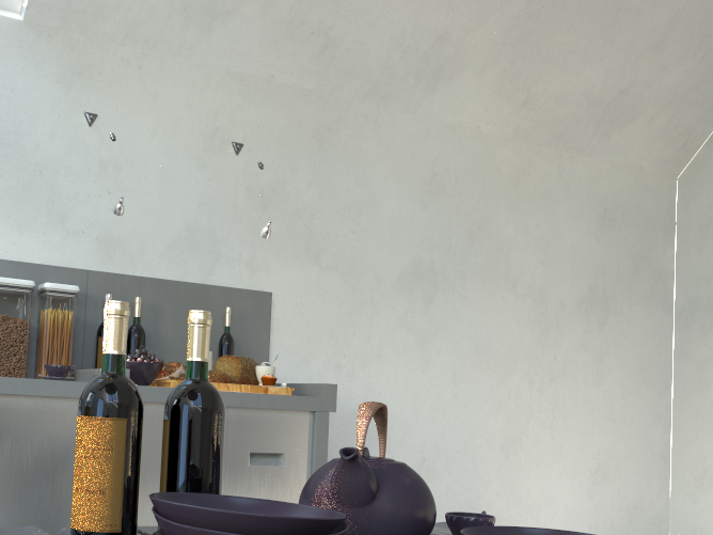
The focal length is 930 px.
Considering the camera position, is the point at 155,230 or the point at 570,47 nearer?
the point at 155,230

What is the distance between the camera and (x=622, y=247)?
16.2 feet

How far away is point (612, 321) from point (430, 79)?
160cm

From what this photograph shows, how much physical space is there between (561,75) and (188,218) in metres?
1.92

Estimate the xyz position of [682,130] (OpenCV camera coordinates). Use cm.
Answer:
(168, -69, 498)

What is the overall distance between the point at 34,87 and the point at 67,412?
1.29m

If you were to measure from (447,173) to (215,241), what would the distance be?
4.04 feet

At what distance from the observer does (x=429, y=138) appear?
4.36 metres

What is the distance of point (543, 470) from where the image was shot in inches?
178

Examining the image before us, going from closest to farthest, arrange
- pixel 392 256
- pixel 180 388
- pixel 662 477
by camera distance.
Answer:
pixel 180 388, pixel 392 256, pixel 662 477

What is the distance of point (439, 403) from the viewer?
4.23 metres

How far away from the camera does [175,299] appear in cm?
361

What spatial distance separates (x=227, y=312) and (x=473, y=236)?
1.35m

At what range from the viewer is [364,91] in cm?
415

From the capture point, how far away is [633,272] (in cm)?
497

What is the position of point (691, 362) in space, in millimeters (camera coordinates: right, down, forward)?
(1743, 502, 4968)

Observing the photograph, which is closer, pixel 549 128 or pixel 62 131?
pixel 62 131

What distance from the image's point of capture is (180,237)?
3661mm

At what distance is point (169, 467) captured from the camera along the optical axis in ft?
4.26

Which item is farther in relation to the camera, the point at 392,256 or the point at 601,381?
the point at 601,381

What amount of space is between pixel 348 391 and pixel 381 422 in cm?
251

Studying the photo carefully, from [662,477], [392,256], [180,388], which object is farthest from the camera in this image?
[662,477]

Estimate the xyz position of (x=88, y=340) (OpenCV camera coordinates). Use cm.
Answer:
(-100, 27, 341)
